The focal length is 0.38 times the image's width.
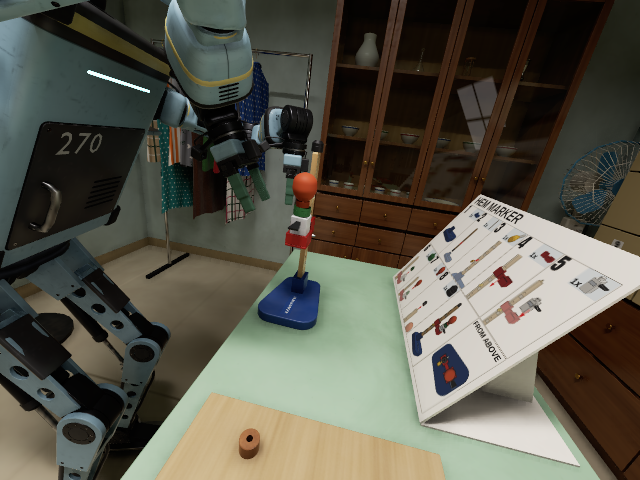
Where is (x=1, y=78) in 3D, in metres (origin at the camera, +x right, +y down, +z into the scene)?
(-0.392, -0.199, 0.320)

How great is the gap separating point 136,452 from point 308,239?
1.067 meters

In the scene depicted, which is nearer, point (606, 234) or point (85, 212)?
point (85, 212)

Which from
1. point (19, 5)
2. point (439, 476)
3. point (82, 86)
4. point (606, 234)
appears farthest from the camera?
point (606, 234)

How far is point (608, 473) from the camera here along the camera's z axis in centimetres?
104.9

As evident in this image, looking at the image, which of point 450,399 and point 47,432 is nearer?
point 450,399

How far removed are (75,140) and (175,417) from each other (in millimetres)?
467

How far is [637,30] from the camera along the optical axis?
1404 mm

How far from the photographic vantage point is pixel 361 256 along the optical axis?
168.7 centimetres

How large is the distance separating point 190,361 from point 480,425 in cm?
132.1

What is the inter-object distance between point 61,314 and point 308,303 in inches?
66.95

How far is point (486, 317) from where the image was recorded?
0.363 meters

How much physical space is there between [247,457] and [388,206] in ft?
4.714

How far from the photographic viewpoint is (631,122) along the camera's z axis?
1.533m

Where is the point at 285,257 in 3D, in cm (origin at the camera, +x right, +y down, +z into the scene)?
(-29.6, 15.0, 222.8)

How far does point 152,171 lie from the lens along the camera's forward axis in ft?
7.182

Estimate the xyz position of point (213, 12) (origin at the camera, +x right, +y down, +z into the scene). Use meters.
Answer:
(-0.114, -0.244, 0.278)

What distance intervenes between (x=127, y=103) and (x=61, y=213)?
0.249 meters

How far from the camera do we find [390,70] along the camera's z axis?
1.333 m

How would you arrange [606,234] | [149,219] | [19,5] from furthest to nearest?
[149,219]
[606,234]
[19,5]

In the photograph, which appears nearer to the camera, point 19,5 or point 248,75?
point 19,5

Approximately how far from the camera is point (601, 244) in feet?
0.971

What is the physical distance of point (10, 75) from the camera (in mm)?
321
